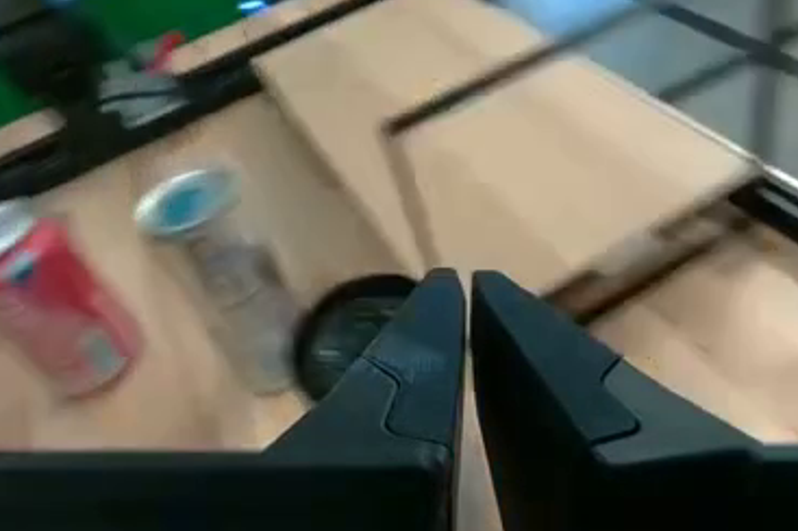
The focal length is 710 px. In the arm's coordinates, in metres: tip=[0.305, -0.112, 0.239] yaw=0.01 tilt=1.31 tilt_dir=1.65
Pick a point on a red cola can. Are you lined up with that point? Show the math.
Red cola can: at (16, 266)
Spot straight below the gripper: below the image
Offset right in the image ≈ -0.263 m
Offset up in the image ≈ 0.207 m
Image right, in the arm's axes = (cos(yaw), sin(yaw)) = (cos(0.01), sin(0.01)) = (1.000, 0.010)
Image up, in the arm's axes = (-sin(yaw), cos(yaw)) = (-0.010, 1.000)
Move = offset right · image right + offset up · image up = -0.263 · (1.000, 0.010) + 0.207 · (-0.010, 1.000) = (-0.265, 0.204) m
New position = tip + move = (0.305, -0.112) + (-0.265, 0.204) = (0.040, 0.092) m
Length of the move = √((-0.265)² + 0.204²) = 0.334 m
Lined up (within 0.02 m)? 0.334 ≥ 0.02, so no
